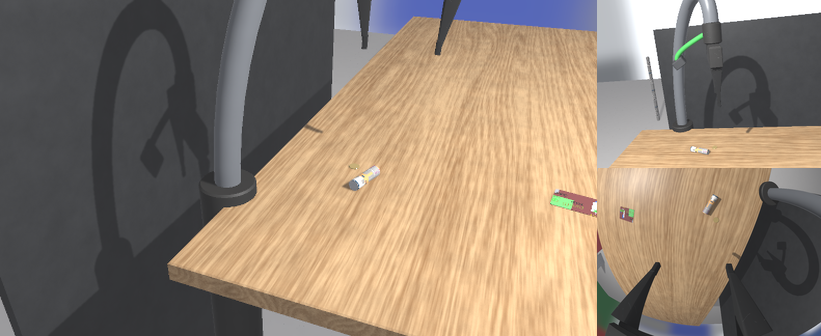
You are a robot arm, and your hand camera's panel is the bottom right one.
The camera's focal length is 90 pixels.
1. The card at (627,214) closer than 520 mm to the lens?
Yes
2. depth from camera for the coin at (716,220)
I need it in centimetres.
Somewhere near 29.6 cm.
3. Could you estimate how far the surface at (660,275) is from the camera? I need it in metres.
0.427 m or so.
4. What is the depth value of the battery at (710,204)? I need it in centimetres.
25.4 cm from the camera.
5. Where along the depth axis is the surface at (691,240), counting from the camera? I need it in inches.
13.2 in or so.
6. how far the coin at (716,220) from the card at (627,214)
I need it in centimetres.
Approximately 35.4 cm.
